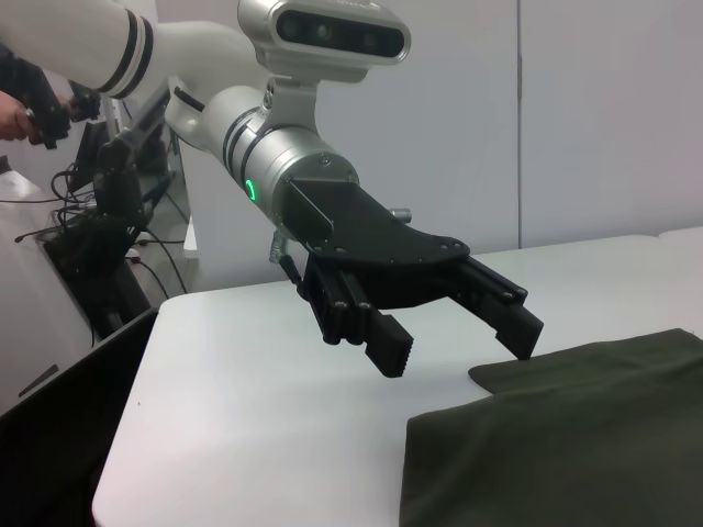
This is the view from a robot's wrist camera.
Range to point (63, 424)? about 59.4 centimetres
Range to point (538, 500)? about 36.5 centimetres
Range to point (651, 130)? about 79.7 centimetres
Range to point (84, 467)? about 63.4 centimetres
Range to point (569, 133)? about 78.1 centimetres
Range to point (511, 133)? about 76.9 centimetres
